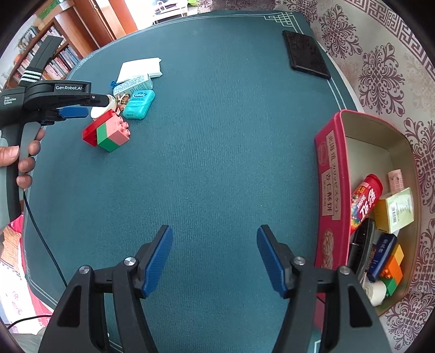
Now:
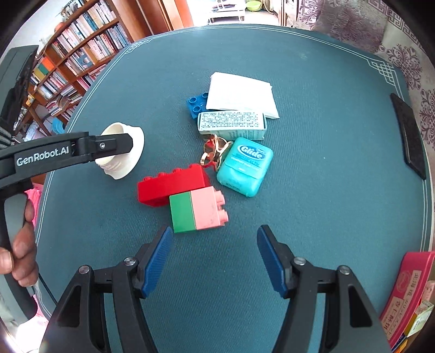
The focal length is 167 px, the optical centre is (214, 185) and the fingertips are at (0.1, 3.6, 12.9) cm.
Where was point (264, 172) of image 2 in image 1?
[148, 102]
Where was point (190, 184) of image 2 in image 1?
[105, 118]
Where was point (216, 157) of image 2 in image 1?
[121, 103]
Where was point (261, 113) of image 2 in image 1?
[146, 73]
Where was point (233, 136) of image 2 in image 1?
[132, 91]
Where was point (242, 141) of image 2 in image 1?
[136, 92]
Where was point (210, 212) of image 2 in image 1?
[113, 126]
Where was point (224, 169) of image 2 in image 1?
[125, 108]
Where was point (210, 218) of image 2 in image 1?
[113, 128]
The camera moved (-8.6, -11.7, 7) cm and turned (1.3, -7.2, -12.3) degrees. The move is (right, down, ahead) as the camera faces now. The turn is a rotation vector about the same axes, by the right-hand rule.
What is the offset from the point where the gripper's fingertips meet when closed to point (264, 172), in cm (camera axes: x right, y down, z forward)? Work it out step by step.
In image 1: (148, 102)
Lens distortion: too large to triangulate
Depth by eye ≈ 14.2 cm
Right of the camera ≈ 4.4 cm
Down from the camera ≈ -1.2 cm
Offset = (right, down, depth) − fingertips = (4.4, -1.2, 14.2) − (0.1, 3.6, 12.9) = (4.3, -4.8, 1.3) cm
Between the fingers? no
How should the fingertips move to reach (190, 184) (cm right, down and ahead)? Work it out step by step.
In image 1: (105, 118)
Lens distortion: too large to triangulate
Depth by eye ≈ 13.4 cm
Right of the camera = (x − centre x) × depth ÷ focal length = (190 − 214) × 13.4 ÷ 167 = -1.9 cm
Down from the camera = (y − centre y) × depth ÷ focal length = (184 − 185) × 13.4 ÷ 167 = -0.1 cm
Offset = (right, down, depth) − fingertips = (-1.9, -0.1, 13.4) − (0.1, 3.6, 12.9) = (-2.0, -3.7, 0.5) cm
Between the fingers? no
